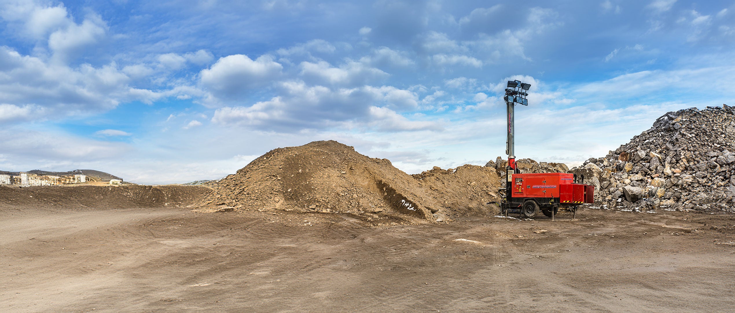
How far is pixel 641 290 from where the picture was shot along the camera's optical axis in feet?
24.1

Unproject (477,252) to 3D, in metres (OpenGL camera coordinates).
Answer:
(3.31, -2.88, -11.24)

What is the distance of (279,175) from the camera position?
22094 mm

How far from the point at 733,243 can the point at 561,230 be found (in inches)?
206

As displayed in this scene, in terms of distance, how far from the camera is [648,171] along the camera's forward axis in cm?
2625

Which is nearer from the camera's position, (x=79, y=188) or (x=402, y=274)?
(x=402, y=274)

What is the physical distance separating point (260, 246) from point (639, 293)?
10.7m

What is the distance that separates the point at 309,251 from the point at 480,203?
15276 millimetres

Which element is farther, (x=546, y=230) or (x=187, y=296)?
(x=546, y=230)

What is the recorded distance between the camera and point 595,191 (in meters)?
26.7

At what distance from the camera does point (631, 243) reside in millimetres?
12602

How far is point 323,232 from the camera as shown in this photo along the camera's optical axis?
15609 millimetres

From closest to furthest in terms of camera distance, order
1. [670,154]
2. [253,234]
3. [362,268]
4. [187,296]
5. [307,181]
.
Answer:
1. [187,296]
2. [362,268]
3. [253,234]
4. [307,181]
5. [670,154]

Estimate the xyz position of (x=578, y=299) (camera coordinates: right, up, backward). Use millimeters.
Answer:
(3850, -2599, -6828)

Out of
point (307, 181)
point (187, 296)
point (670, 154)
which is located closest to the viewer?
point (187, 296)

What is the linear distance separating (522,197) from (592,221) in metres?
3.52

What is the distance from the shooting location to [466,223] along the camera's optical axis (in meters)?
19.0

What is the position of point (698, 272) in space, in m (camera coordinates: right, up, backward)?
(7.64, -2.67, -8.63)

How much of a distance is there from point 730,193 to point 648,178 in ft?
14.4

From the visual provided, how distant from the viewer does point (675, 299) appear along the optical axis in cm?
679

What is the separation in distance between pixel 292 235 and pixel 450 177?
15444 millimetres

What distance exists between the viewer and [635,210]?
73.5ft
